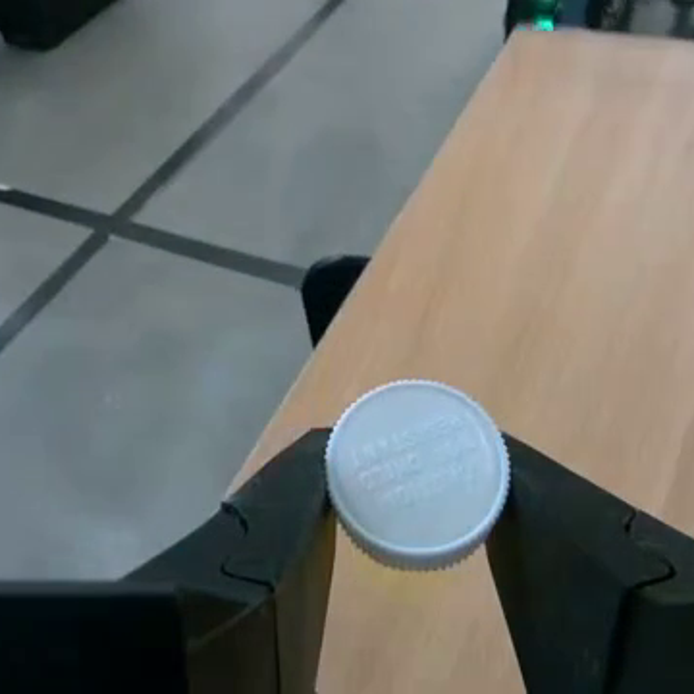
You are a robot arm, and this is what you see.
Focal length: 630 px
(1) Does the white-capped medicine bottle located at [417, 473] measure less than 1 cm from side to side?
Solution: no
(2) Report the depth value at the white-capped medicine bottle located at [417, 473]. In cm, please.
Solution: around 8.7 cm
